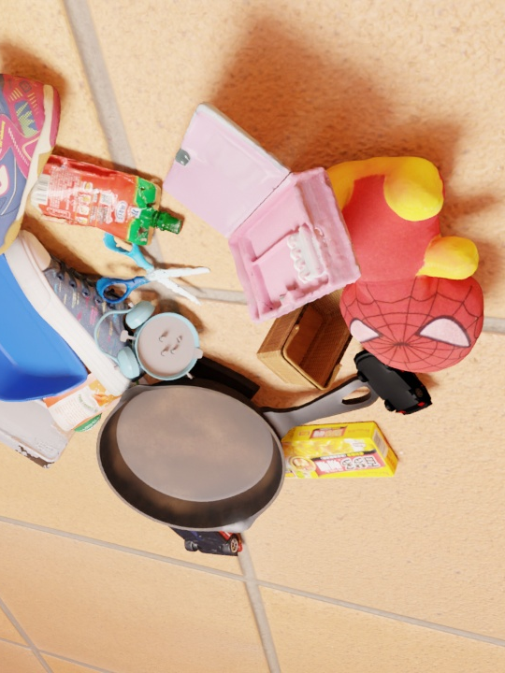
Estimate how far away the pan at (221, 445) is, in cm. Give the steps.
Endpoints: (112, 411), (376, 400)
Physical size ≈ 31.2 cm
Size in the image = √((376 - 112)² + (411 - 400)²) = 264 px
Focal length ≈ 860 px
Depth = focal length × physical size / size in the image = 860 × 31.2 / 264 = 101.6 cm
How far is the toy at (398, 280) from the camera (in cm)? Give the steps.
Endpoints: (398, 157), (417, 373)
Physical size ≈ 18.7 cm
Size in the image = √((417 - 398)² + (373 - 157)²) = 217 px
Depth = focal length × physical size / size in the image = 860 × 18.7 / 217 = 74.1 cm
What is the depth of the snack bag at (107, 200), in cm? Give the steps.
Endpoints: (38, 181), (183, 224)
Physical size ≈ 15.1 cm
Size in the image = √((183 - 38)² + (224 - 181)²) = 151 px
Depth = focal length × physical size / size in the image = 860 × 15.1 / 151 = 86.0 cm
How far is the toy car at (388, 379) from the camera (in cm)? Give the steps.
Endpoints: (365, 350), (418, 411)
Physical size ≈ 8.4 cm
Size in the image = √((418 - 365)² + (411 - 350)²) = 81 px
Depth = focal length × physical size / size in the image = 860 × 8.4 / 81 = 89.2 cm
